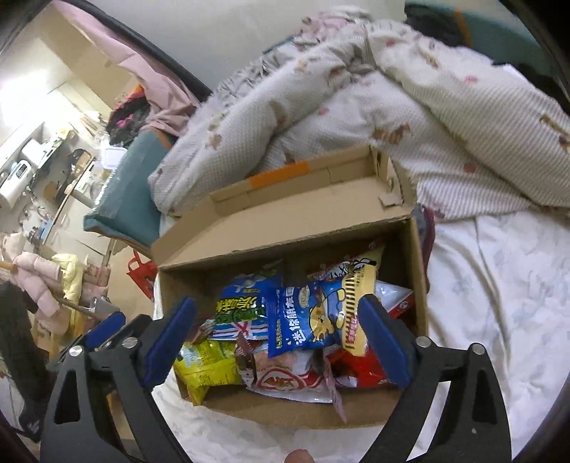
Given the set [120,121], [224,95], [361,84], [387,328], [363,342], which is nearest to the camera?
[387,328]

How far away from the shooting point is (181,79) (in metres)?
0.85

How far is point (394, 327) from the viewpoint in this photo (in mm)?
77

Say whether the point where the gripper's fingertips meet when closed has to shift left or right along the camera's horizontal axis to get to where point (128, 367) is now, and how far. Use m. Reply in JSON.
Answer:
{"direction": "left", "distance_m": 0.052}

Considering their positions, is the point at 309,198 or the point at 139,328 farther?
the point at 309,198

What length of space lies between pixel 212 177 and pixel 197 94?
88.8cm

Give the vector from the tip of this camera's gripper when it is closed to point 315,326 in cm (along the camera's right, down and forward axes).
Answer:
(3.5, 4.5, 5.6)

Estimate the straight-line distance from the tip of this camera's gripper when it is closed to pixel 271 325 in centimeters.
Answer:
9.3

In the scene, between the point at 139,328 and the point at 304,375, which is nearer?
the point at 139,328

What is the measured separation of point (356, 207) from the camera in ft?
0.64

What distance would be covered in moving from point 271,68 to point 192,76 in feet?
1.35

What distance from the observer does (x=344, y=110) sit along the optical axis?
1.195 feet

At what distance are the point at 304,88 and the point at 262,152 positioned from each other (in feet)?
0.51

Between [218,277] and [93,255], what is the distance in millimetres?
2511

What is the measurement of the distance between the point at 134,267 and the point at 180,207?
65.4cm

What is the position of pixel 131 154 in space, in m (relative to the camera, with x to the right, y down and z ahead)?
(-0.461, -0.263, 0.552)

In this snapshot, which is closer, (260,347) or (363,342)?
(363,342)

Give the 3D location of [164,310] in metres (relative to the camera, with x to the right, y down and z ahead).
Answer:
(-0.139, 0.091, 0.237)

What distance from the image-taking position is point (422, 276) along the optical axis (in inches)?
5.37

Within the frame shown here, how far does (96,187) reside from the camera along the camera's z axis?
25.87 inches

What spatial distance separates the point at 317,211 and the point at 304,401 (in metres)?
0.21

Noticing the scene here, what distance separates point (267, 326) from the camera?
0.719 feet

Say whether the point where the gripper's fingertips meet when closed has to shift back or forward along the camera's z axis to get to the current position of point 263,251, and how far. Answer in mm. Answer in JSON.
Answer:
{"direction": "forward", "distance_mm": 79}

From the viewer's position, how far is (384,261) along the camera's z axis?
0.21 m

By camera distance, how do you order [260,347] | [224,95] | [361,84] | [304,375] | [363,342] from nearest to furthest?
[363,342] < [304,375] < [260,347] < [361,84] < [224,95]

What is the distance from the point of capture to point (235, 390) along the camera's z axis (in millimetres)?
239

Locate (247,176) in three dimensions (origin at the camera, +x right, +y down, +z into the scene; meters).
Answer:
(-0.060, -0.125, 0.441)
